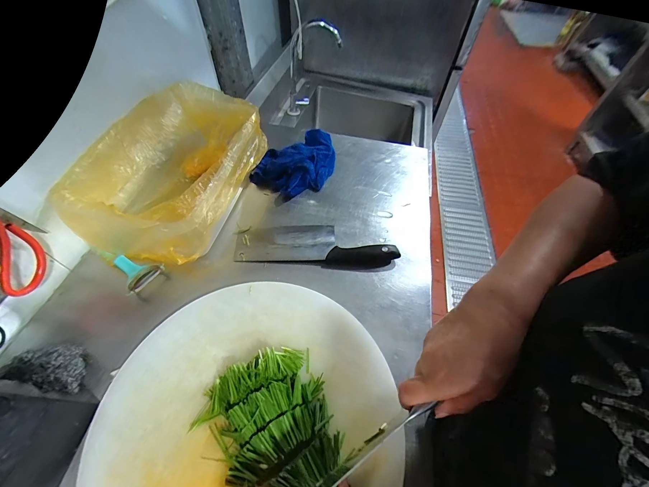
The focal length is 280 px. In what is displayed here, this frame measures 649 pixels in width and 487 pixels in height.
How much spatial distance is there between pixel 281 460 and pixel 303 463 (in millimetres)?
25

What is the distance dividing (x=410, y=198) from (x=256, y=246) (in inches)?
13.25

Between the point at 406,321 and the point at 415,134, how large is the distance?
87.9 cm

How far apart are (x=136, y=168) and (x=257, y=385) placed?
0.452 metres

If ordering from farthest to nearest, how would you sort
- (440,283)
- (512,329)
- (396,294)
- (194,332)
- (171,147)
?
(440,283) → (171,147) → (396,294) → (194,332) → (512,329)

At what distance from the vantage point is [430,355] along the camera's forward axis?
0.805 feet

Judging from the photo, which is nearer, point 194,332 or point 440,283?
point 194,332

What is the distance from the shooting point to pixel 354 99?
3.728 ft

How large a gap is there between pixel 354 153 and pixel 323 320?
43.6cm

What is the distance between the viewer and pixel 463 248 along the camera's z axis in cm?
174.2

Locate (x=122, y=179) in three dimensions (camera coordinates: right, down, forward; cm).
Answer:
(-37.1, -11.8, 51.1)

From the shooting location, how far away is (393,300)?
0.463m

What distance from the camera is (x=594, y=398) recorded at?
17.0 centimetres

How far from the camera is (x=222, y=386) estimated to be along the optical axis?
350mm

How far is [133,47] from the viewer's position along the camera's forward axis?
53.5 centimetres

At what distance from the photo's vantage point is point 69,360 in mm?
357

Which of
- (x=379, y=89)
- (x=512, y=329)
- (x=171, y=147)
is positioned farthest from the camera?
(x=379, y=89)

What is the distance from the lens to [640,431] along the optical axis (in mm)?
149

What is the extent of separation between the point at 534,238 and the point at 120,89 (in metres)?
0.728

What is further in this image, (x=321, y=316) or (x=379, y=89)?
(x=379, y=89)

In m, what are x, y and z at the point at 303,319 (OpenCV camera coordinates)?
(-0.032, 0.114, 0.418)

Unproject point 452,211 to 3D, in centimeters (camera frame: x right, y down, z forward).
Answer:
(89.6, -22.2, 195.0)
